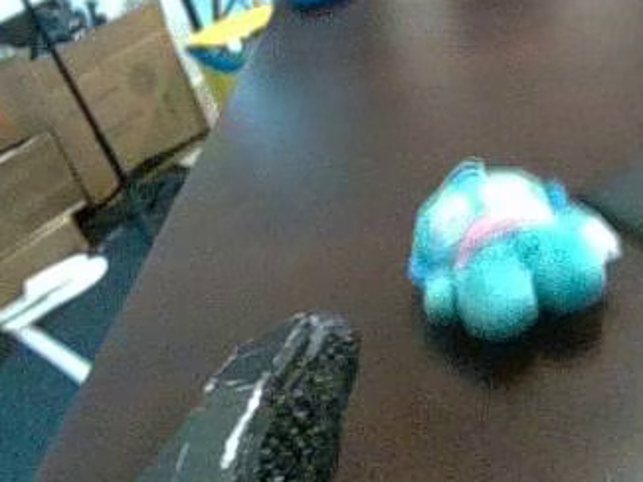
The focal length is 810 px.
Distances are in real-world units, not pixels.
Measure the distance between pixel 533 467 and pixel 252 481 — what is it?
21.7 centimetres

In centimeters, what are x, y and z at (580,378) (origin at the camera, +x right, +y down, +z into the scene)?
(9.8, 5.2, 29.5)

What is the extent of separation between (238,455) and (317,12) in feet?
2.455

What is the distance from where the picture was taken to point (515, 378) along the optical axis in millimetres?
305

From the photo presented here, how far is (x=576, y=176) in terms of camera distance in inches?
15.62

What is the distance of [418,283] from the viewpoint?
35.3 centimetres

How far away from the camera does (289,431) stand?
86 millimetres

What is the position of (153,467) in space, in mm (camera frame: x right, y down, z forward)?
(-16, 22, 80)

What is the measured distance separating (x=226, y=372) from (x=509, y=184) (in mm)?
274

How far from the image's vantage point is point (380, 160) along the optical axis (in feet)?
1.573

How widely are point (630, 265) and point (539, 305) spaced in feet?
0.178

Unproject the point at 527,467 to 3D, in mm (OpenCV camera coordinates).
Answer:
(72, 79, 272)

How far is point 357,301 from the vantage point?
37.6 centimetres

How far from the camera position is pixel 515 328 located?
1.004ft

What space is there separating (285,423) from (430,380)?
0.241m

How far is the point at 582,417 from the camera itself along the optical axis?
0.920 ft

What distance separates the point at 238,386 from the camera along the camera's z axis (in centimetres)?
8.9
